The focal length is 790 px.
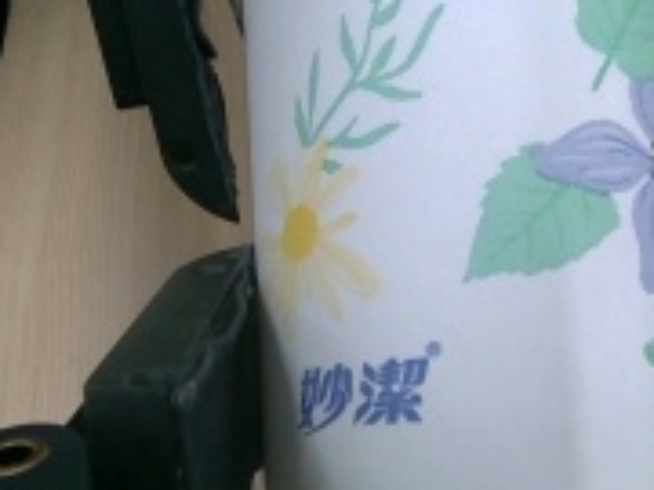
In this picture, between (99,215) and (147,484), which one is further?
(99,215)

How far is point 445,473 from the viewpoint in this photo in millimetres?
68

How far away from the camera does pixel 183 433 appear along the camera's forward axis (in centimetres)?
6.6

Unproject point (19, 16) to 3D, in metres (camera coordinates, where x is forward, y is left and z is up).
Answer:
(0.326, 0.118, 0.089)

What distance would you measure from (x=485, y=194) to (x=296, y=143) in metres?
0.021

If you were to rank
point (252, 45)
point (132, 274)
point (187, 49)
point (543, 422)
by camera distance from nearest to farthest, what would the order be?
point (543, 422) → point (252, 45) → point (187, 49) → point (132, 274)

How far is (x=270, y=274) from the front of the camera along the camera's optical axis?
84 millimetres

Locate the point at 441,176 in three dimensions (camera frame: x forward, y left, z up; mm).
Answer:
(72, -11, 6)

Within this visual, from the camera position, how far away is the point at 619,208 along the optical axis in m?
0.070

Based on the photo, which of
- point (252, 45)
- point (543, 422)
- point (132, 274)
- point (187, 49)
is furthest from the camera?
point (132, 274)

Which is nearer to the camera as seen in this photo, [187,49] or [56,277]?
[187,49]

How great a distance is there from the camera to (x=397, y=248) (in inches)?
2.88

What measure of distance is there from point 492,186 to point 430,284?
0.035ft

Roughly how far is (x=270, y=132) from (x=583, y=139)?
0.108 feet

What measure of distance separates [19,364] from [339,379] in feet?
0.590

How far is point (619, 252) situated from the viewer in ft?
0.227

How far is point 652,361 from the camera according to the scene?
0.224ft

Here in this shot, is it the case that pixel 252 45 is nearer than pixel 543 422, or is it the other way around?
pixel 543 422

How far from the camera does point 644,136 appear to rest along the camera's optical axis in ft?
0.234

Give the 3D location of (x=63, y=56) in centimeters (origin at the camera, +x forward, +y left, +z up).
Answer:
(30.7, 9.6, 7.0)

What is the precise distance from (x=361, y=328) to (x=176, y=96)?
0.061m

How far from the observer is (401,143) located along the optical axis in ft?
0.243
